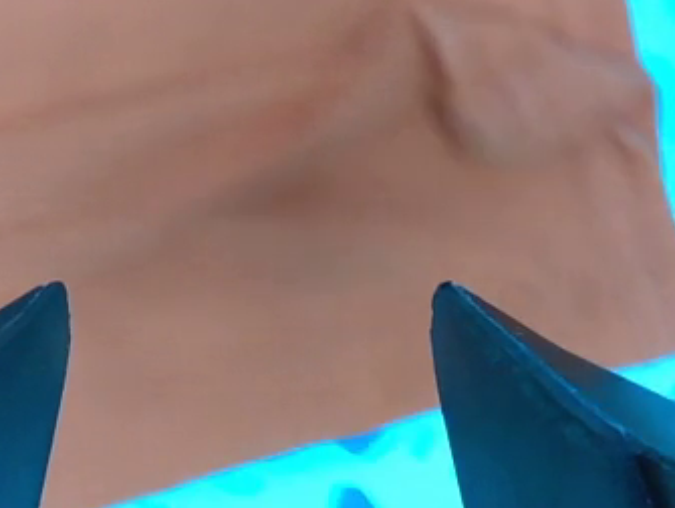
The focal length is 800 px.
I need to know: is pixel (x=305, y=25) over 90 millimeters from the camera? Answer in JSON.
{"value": true}
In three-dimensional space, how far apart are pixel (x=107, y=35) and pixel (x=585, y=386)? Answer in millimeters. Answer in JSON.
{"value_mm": 143}
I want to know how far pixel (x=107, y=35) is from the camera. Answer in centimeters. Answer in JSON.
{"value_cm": 18.9}
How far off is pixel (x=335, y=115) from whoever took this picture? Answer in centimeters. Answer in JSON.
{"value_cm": 20.2}
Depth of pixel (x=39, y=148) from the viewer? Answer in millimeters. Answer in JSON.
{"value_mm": 197}
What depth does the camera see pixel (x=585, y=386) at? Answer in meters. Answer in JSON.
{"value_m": 0.099}
